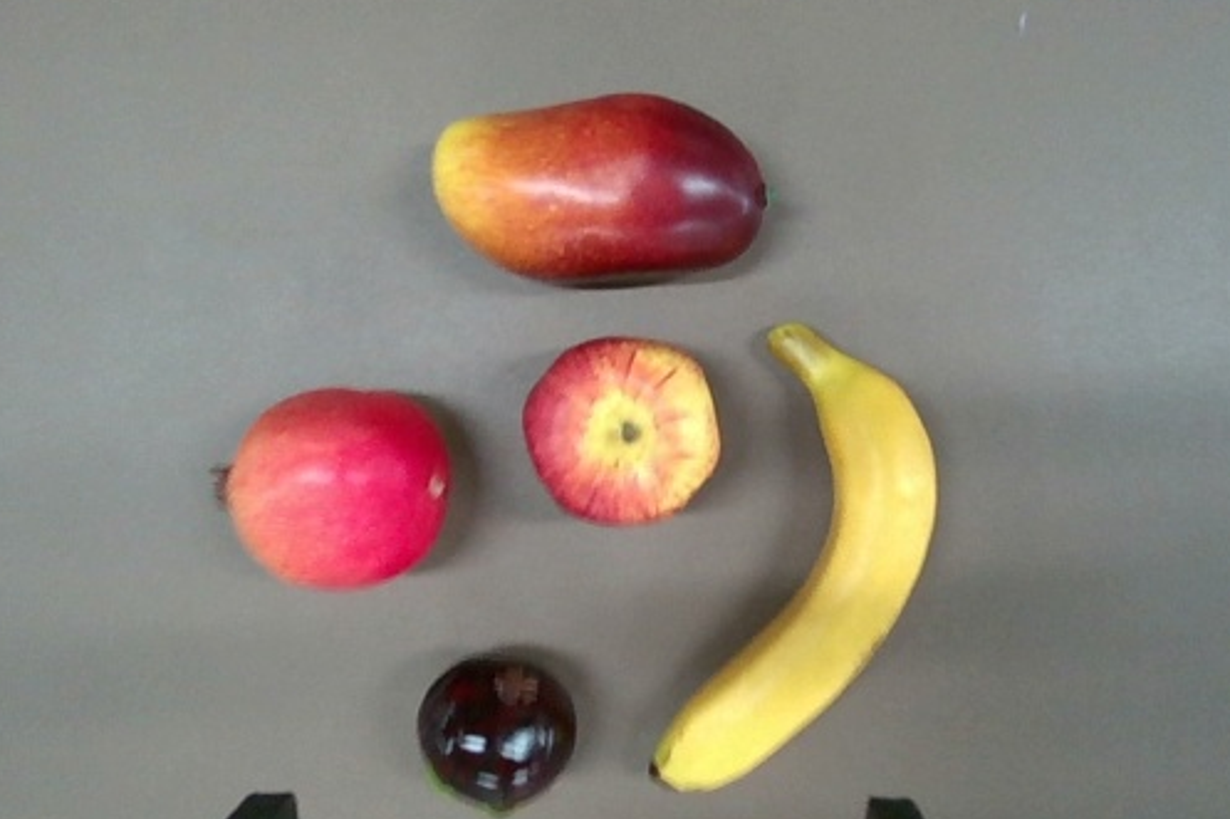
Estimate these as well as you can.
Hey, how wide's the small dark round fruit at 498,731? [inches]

I'd put it at 2.3 inches.

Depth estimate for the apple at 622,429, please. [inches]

Roughly 13.1 inches from the viewpoint.

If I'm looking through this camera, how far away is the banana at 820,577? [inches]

14.6 inches, roughly.

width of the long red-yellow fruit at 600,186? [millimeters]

Around 62 millimeters, I'd say.

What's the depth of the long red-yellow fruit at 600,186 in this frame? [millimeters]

I'd estimate 328 millimeters.

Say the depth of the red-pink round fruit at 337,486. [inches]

The camera is 13.0 inches from the red-pink round fruit at 337,486.

